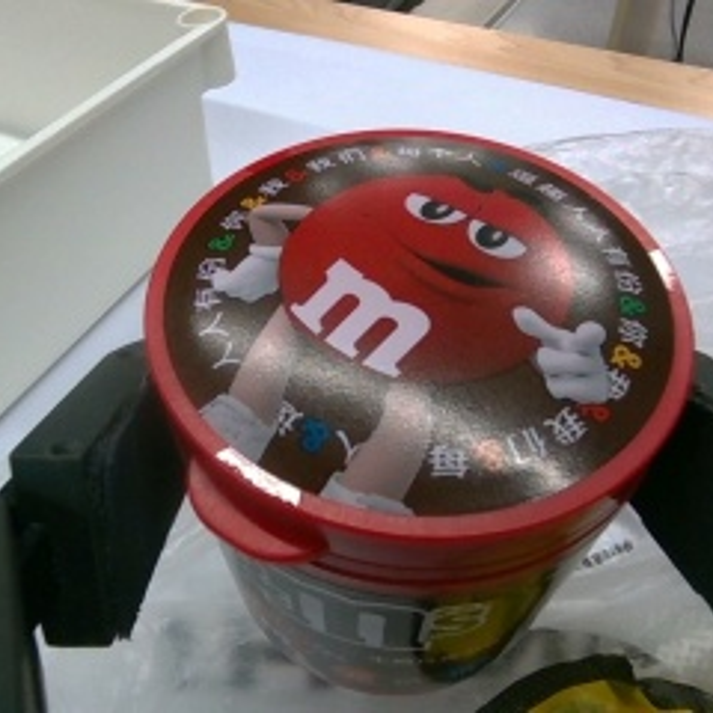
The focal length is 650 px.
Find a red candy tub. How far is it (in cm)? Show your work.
Pixel: (420, 334)
Endpoints: (185, 217), (590, 539)
Size in pixels = sqrt((590 - 185)**2 + (539 - 217)**2) = 517 px
Physical size ~ 6.6 cm
Depth = focal length * physical size / size in pixels = 650 * 6.6 / 517 = 8.3 cm
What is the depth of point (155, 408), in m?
0.086
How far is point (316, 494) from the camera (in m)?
0.066
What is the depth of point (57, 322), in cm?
22.8
